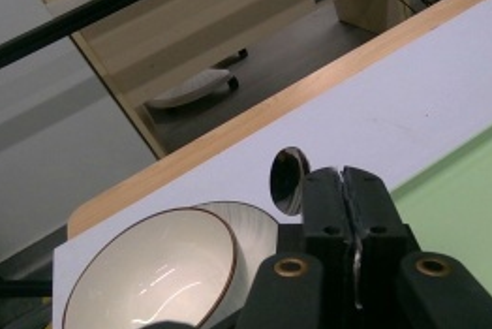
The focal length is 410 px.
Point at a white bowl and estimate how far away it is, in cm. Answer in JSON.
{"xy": [156, 277], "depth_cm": 28.8}
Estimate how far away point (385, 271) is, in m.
0.08
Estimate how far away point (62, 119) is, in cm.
124.1
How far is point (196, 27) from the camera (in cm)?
134.2
